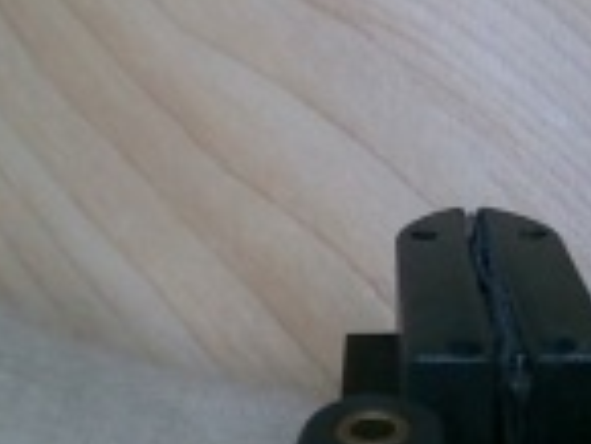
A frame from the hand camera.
* **the surface at (75, 279)/the surface at (531, 393) farther from lens:** the surface at (75, 279)
* **viewer distance to the surface at (140, 193):** 146 mm
* **line length the surface at (75, 279) to the surface at (213, 222):** 23 mm
* **Euclidean the surface at (303, 164)–the surface at (531, 71):** 41 mm
* **viewer distance to the surface at (303, 164):** 144 mm
* **Euclidean the surface at (531, 393)–the surface at (140, 193):** 87 mm
* **the surface at (531, 71) distance from viewpoint:** 144 mm
* **the surface at (213, 222) z distance from camera:** 142 mm
